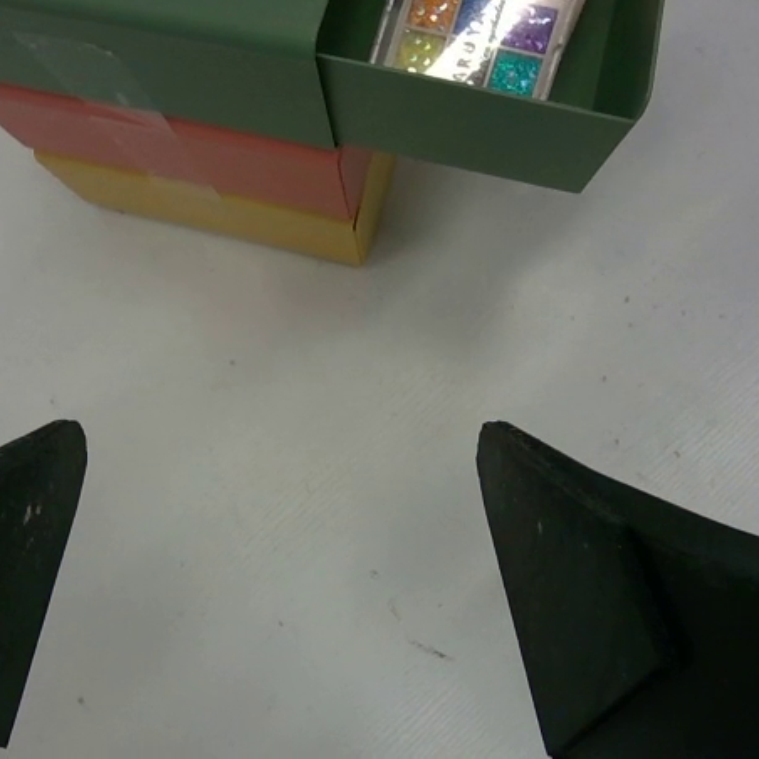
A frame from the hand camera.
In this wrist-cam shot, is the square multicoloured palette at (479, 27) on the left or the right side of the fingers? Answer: Right
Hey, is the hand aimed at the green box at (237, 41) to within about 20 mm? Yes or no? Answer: No
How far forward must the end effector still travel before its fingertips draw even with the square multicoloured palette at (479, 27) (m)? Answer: Approx. 0.181 m
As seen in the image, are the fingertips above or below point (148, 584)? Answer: Above
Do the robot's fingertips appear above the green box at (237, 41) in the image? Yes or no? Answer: No
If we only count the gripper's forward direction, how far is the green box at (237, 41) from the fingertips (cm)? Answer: Approx. 13.7 cm
